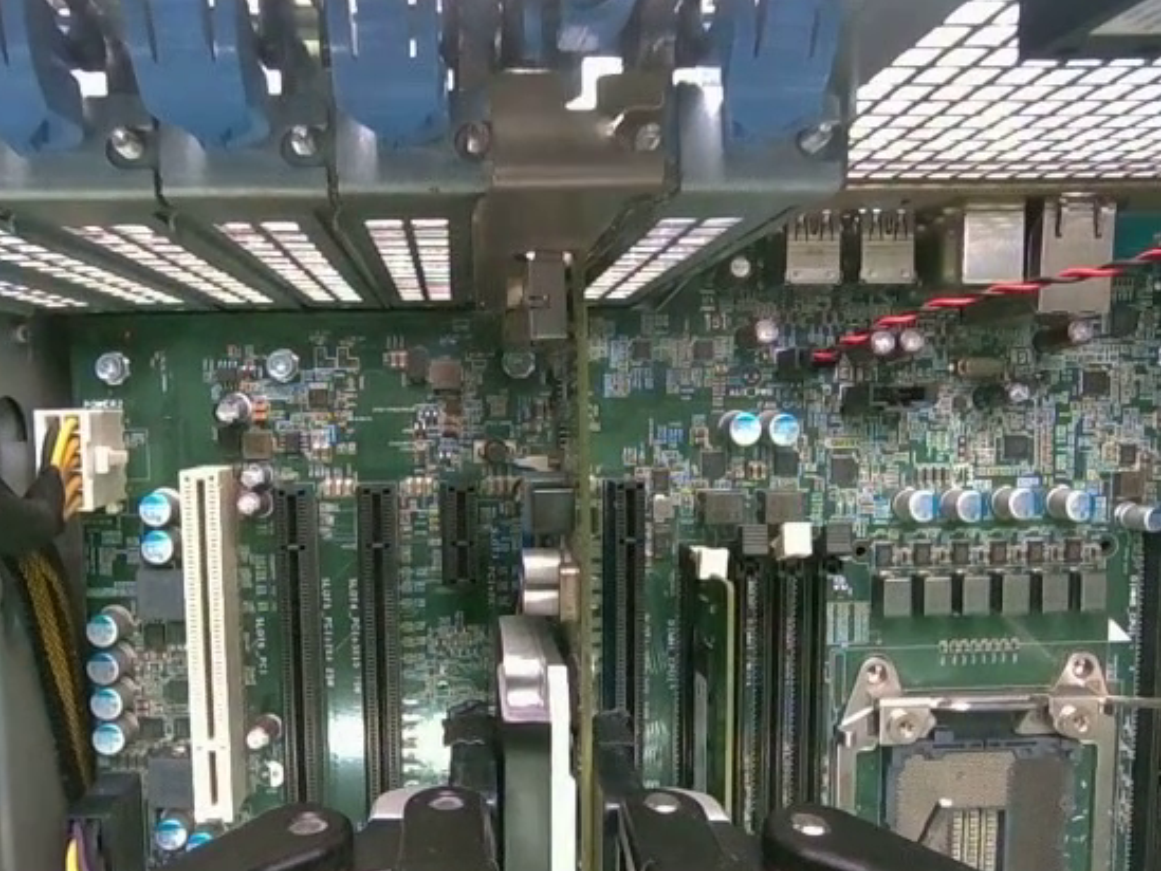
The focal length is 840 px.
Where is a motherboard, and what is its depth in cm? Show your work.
Pixel: (870, 552)
Edge pixels: (85, 533), (1145, 600)
Size in the image = sqrt((1145 - 85)^2 + (600 - 533)^2) = 1062 px
Physical size: about 27.4 cm
Depth = focal length * physical size / size in the image = 840 * 27.4 / 1062 = 21.7 cm
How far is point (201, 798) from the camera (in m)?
0.199
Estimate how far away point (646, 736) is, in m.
0.213
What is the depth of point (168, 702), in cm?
20.9
